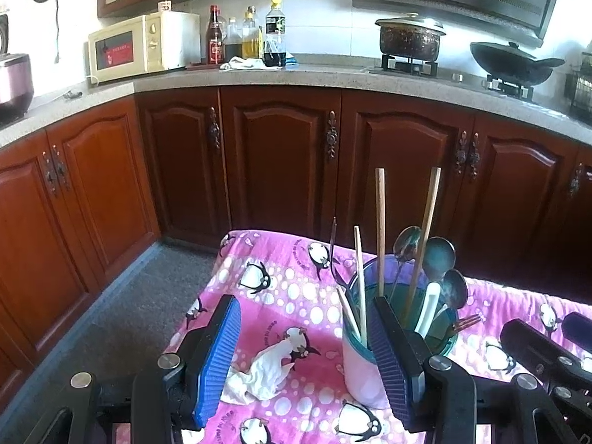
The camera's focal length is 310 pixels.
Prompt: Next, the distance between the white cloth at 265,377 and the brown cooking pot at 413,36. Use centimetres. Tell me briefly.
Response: Around 100.7 cm.

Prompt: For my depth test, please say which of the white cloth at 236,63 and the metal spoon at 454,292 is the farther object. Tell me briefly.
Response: I think the white cloth.

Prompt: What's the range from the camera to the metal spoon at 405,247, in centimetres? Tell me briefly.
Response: Around 29.8 cm.

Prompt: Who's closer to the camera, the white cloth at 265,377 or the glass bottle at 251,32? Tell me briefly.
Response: Pretty sure it's the white cloth.

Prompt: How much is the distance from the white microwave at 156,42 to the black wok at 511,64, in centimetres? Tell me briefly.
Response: Looks like 136.6 cm.

